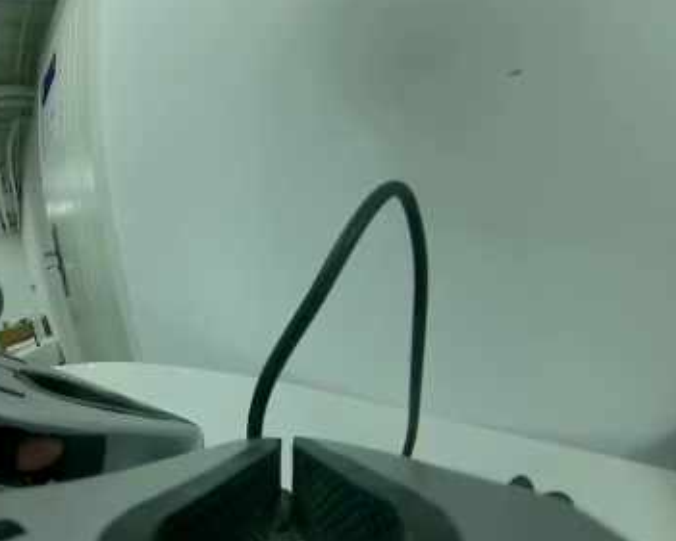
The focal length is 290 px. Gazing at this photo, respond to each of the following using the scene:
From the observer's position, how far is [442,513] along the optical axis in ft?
0.180

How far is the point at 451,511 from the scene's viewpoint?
55 millimetres

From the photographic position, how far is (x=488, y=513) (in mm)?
53

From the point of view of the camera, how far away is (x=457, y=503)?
0.058 m
